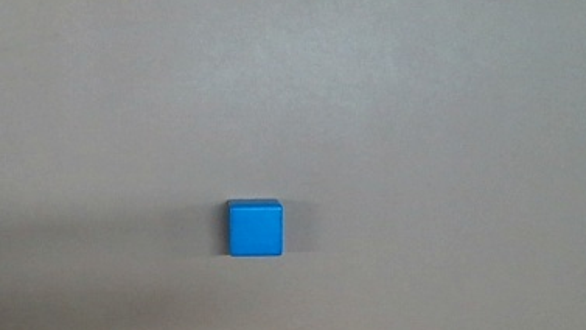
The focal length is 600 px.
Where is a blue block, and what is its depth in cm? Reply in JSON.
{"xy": [254, 218], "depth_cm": 56.5}
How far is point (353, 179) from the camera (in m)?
0.605
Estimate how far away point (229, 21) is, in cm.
57.9
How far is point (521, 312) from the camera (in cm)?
62.9
